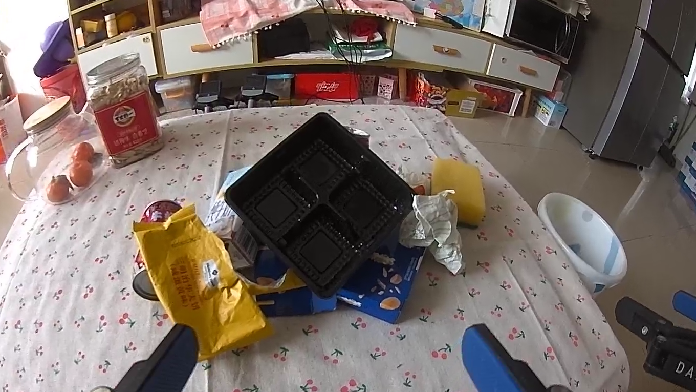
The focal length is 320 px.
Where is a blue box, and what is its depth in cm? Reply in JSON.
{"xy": [378, 283], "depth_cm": 25.4}
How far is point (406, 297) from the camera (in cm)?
24.5
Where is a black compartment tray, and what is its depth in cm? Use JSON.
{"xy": [319, 204], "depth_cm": 24.7}
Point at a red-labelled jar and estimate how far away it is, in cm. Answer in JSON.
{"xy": [125, 111], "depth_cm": 33.6}
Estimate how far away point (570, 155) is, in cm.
121.2
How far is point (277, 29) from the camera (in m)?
1.052
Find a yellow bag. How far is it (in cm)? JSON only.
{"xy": [199, 281], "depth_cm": 22.7}
